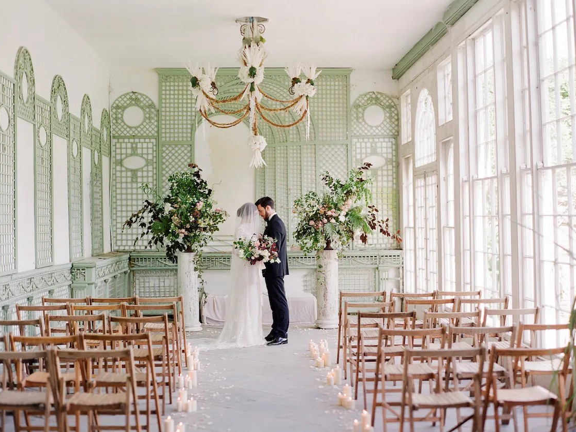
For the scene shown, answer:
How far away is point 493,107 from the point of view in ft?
21.7

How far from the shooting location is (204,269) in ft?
32.7

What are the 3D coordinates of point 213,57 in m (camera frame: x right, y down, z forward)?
(-1.25, -2.67, 9.83)

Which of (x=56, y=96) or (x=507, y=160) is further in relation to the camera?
(x=56, y=96)

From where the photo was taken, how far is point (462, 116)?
24.5 ft

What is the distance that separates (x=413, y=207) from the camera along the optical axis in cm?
991

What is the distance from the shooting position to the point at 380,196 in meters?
10.6

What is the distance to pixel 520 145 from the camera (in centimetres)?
588

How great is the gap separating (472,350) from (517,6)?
3.97 meters

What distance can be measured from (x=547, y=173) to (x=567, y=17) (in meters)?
1.38

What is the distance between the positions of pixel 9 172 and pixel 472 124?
5336mm

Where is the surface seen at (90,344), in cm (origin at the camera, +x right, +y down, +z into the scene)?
(-193, 126, 572)

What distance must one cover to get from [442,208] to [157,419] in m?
5.28

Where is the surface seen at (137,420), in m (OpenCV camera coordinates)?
(-0.97, 1.32, 3.76)

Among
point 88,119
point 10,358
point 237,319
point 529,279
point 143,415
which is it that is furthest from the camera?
point 88,119

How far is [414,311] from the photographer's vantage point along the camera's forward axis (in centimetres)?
500

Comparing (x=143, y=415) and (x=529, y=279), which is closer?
(x=143, y=415)

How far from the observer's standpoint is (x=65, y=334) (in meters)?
6.86

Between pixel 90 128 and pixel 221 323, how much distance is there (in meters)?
3.66

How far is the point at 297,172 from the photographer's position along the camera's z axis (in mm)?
10570

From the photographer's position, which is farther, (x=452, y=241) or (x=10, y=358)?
(x=452, y=241)

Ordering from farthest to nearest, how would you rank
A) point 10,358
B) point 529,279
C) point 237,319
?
point 237,319, point 529,279, point 10,358

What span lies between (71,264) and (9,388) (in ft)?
11.8
